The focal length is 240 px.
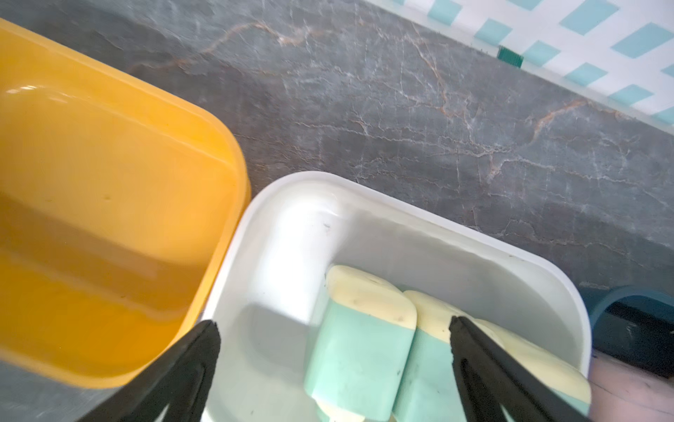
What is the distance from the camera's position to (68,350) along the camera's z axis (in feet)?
0.462

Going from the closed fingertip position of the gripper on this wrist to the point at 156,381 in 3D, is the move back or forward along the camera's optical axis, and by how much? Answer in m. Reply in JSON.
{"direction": "back", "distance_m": 0.031}

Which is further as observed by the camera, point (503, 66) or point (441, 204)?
point (503, 66)

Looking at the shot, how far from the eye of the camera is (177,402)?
0.079 metres

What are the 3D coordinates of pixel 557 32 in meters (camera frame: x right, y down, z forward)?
(0.247, -0.175, 0.257)

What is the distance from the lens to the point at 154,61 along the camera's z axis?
0.710 ft

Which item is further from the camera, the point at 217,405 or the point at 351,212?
the point at 351,212

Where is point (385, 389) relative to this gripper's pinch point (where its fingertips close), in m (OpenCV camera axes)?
(0.029, 0.047, 0.037)

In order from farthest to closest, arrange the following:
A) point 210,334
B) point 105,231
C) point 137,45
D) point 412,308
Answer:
1. point 137,45
2. point 105,231
3. point 412,308
4. point 210,334

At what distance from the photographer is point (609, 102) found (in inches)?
10.59

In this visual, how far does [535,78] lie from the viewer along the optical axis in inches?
10.29

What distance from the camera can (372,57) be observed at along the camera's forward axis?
241 mm

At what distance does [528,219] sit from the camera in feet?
0.788

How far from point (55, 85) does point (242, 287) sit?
22.5 centimetres

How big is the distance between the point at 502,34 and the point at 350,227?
279 millimetres

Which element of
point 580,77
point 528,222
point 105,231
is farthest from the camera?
point 580,77

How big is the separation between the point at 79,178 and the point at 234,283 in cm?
16.2

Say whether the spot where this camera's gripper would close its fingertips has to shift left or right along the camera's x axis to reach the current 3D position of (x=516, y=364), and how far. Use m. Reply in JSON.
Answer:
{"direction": "right", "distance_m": 0.056}

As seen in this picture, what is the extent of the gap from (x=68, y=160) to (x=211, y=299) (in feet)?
0.586

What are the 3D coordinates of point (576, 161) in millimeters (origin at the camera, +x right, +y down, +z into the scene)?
(265, -42, 254)

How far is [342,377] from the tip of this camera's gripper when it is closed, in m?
0.054

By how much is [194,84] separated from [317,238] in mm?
175

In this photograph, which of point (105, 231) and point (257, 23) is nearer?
point (105, 231)

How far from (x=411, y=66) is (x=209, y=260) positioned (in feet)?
0.858

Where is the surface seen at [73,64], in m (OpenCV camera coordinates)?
(-0.166, -0.084, 0.151)

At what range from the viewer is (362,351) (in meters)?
0.133

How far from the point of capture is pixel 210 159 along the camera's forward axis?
208 millimetres
